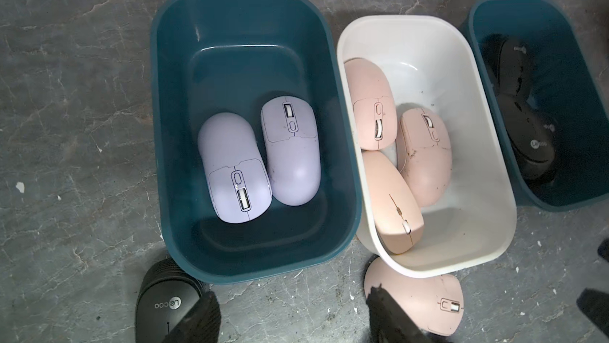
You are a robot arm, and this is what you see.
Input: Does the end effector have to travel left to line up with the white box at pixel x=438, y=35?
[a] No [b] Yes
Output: a
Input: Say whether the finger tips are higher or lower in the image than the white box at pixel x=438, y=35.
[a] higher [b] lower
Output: b
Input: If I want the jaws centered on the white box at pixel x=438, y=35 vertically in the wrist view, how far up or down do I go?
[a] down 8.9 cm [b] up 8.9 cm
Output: b
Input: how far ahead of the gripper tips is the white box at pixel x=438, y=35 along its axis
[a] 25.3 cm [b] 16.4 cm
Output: a
